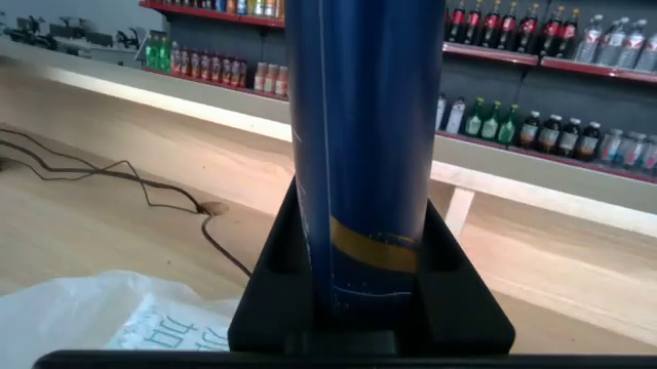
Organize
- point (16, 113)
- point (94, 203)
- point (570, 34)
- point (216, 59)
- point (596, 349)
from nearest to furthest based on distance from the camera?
point (596, 349) → point (94, 203) → point (16, 113) → point (570, 34) → point (216, 59)

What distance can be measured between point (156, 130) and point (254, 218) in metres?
0.221

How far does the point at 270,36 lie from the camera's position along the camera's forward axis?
2078 millimetres

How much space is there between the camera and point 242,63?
6.590ft

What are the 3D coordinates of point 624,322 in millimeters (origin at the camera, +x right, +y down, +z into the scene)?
(328, 154, 369)

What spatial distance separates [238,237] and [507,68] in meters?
1.834

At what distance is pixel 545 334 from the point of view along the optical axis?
35.3 cm

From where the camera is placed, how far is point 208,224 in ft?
1.479

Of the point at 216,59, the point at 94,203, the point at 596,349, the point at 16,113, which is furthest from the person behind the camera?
the point at 216,59

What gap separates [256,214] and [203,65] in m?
1.814

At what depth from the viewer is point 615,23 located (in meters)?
1.534

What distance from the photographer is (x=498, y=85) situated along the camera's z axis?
5.932 feet

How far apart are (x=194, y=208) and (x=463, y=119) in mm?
1688

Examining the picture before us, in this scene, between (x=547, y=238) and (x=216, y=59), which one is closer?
(x=547, y=238)

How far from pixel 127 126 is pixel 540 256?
62.5 cm

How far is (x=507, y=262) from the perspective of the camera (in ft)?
1.296

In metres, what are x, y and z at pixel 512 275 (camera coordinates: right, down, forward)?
(0.221, 0.110, 0.398)

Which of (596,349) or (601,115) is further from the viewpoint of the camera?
(601,115)

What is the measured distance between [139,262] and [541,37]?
77.24 inches

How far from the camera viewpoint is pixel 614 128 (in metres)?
1.682

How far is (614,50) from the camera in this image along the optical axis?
154.2 cm

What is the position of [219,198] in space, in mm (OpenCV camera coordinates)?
(-171, 24, 526)

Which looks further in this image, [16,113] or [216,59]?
[216,59]
